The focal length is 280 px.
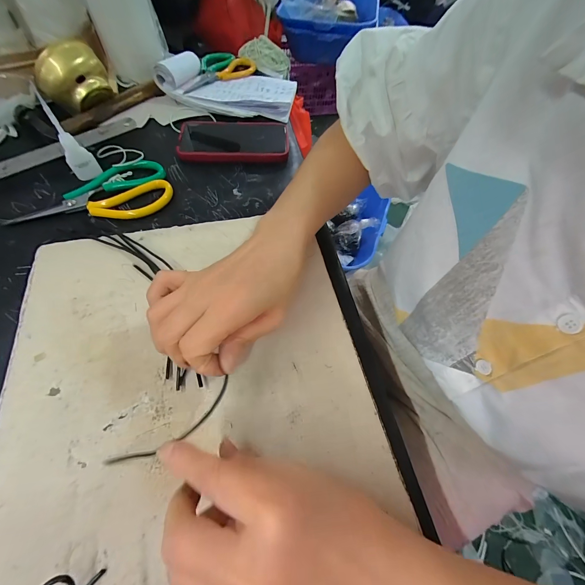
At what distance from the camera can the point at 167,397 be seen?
228mm

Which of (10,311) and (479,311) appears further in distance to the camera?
(10,311)

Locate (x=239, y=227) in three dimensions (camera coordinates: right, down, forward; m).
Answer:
(-0.063, -0.076, 0.321)

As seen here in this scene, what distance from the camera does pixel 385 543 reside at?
0.143 metres

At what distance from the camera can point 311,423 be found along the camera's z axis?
223 millimetres

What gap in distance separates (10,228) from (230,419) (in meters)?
0.359

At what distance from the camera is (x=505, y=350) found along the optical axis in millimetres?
214

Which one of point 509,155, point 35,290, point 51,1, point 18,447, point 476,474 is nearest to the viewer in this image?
point 509,155

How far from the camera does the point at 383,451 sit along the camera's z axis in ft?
0.715

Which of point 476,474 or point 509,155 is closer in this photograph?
point 509,155

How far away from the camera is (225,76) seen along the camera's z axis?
528mm

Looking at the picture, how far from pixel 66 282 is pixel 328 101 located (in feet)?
7.500

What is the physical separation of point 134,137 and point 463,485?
2.072 feet

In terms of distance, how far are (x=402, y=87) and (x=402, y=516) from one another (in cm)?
33.6

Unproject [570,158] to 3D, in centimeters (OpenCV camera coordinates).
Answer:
(15.7, -7.6, 15.6)

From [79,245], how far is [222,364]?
0.765 feet

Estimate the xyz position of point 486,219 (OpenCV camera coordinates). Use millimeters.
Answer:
(145, -55, 207)

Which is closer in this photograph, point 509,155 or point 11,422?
point 509,155

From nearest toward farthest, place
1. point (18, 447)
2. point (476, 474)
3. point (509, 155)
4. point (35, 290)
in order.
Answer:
point (509, 155) → point (18, 447) → point (35, 290) → point (476, 474)

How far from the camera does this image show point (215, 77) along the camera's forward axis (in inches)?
20.23

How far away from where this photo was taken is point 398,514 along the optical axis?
19.6 centimetres

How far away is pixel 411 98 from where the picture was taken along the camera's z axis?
232 mm

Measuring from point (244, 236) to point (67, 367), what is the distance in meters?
0.204
